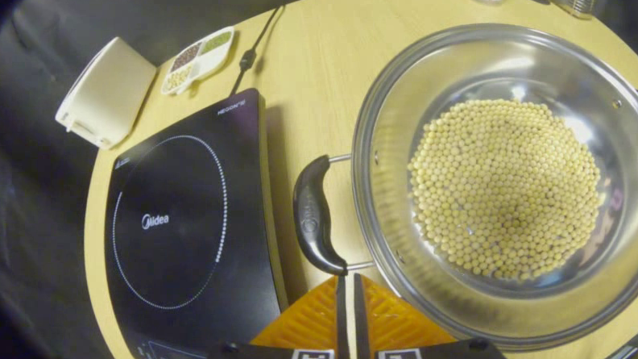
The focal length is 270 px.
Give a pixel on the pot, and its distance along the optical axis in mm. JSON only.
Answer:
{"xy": [512, 177], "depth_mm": 186}

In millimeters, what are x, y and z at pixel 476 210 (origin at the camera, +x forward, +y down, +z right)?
(191, 31, 134)

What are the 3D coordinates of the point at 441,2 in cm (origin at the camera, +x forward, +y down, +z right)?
(30.1, -33.9, 19.5)

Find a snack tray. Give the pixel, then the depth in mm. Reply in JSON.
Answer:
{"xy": [199, 58], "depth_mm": 420}

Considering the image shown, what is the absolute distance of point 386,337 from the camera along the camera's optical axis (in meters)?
0.082

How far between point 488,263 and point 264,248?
18.6 centimetres

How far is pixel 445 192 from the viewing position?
20.7 cm

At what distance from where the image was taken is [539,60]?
15.9 centimetres

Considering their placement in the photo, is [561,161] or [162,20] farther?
[162,20]

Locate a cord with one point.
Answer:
(250, 53)

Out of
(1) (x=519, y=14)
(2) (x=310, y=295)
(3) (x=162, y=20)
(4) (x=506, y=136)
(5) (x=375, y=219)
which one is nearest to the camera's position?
(2) (x=310, y=295)

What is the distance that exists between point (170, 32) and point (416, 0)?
21.35 inches

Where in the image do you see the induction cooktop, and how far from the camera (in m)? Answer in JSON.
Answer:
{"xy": [186, 231], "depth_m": 0.225}

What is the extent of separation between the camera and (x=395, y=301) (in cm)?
11.0

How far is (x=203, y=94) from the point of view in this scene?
38.3 centimetres

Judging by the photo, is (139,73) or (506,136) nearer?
(506,136)

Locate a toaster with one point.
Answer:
(105, 90)

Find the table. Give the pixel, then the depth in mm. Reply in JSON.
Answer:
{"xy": [331, 43], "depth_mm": 330}

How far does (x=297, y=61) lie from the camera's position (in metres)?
0.336

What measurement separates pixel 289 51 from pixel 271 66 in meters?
0.041

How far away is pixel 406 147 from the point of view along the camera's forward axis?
8.52 inches

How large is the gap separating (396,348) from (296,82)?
33.3 cm

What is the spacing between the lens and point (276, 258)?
200 millimetres
